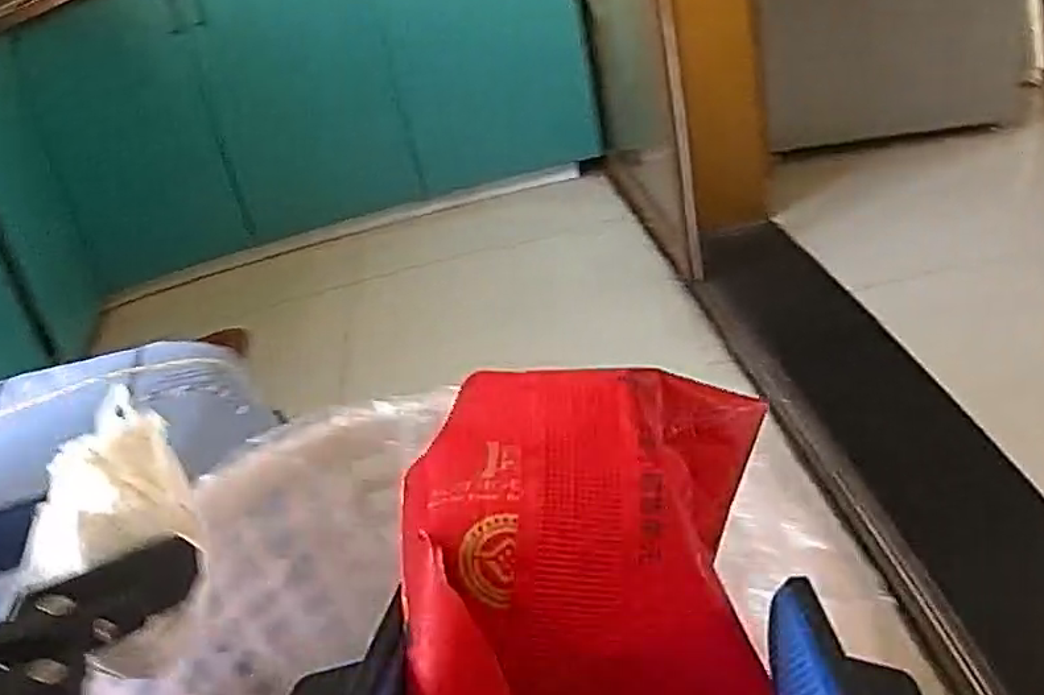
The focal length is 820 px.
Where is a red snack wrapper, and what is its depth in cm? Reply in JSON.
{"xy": [582, 567], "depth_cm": 11.2}
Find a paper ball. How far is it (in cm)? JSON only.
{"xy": [108, 488], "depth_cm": 18.1}
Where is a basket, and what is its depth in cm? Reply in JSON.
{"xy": [252, 516], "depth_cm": 30.1}
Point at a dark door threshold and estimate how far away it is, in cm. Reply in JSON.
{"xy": [952, 437], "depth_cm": 94.0}
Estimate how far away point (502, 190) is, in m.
1.86
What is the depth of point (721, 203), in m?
1.41
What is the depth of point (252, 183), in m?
1.67
